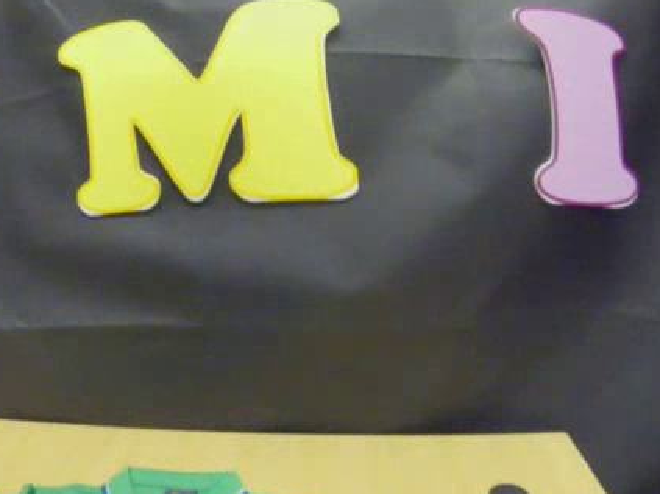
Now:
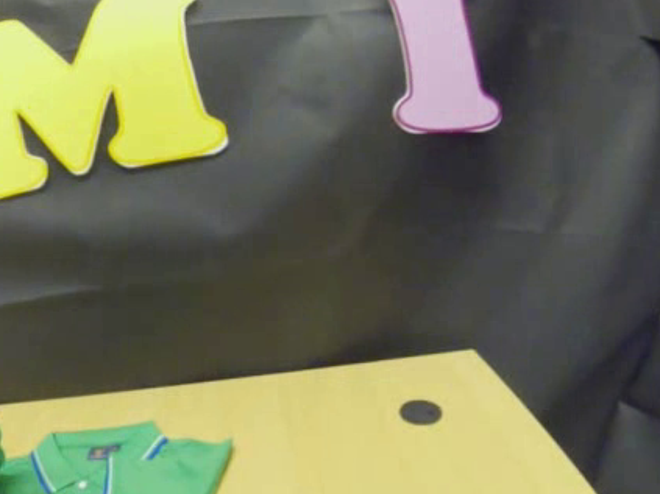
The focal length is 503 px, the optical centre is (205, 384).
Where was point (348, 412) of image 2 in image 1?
[437, 487]
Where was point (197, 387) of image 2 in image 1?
[284, 437]
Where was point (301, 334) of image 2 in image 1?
[401, 397]
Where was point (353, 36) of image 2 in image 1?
[499, 88]
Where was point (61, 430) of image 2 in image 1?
[137, 466]
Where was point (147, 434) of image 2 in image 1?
[228, 484]
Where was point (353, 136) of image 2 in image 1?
[490, 198]
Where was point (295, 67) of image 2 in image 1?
[436, 114]
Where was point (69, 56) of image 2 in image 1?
[195, 69]
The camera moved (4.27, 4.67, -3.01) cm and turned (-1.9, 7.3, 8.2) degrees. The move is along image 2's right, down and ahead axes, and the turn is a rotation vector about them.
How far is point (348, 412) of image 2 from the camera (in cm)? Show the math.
Match in image 1: (437, 487)
Lens distortion: too large to triangulate
Estimated depth ≈ 62.6 cm
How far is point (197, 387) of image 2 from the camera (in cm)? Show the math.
Match in image 1: (284, 437)
Lens distortion: too large to triangulate
Estimated depth ≈ 75.1 cm
